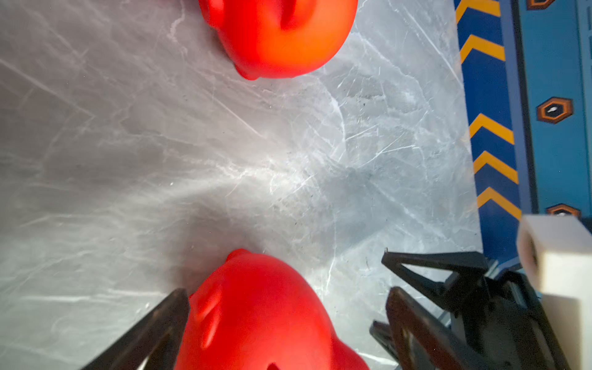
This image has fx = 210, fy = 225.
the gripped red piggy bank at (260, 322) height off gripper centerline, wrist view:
down: 22 mm
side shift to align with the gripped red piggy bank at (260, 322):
left: 15 mm
